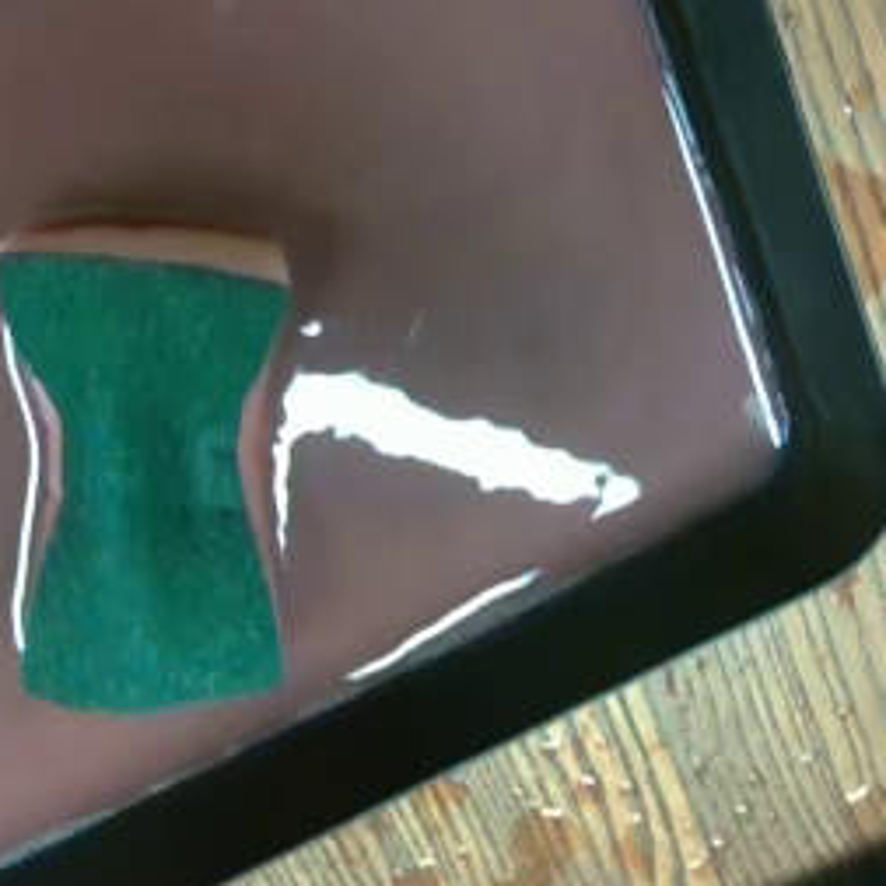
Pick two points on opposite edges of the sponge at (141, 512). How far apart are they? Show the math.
Physical size ≈ 9.5 cm
Endpoints: (141, 229), (141, 712)
Apparent size = 712 - 229 = 483 px
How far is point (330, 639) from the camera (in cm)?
26.0
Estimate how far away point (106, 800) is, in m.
0.262
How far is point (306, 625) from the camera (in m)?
0.258
